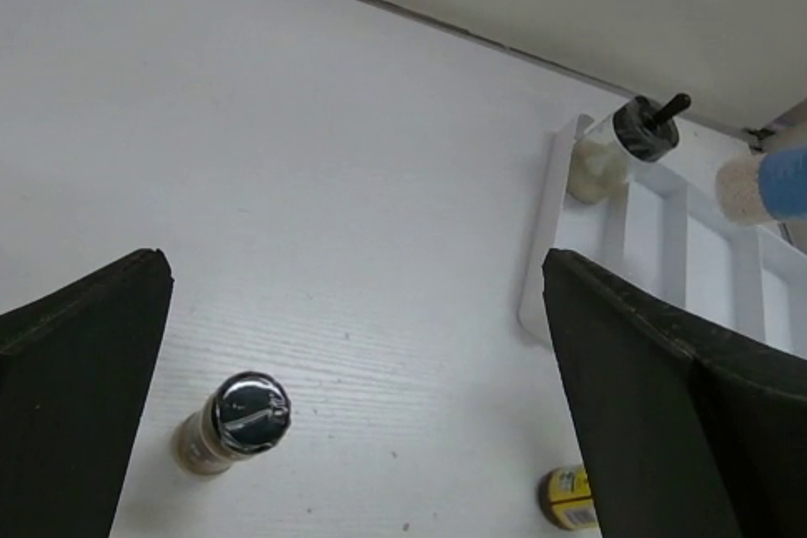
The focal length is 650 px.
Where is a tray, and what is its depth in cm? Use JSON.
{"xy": [663, 235], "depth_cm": 71.3}
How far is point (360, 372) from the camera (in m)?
0.48
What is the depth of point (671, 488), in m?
0.09
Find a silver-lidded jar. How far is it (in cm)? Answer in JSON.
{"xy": [245, 418], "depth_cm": 32.6}
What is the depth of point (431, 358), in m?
0.51
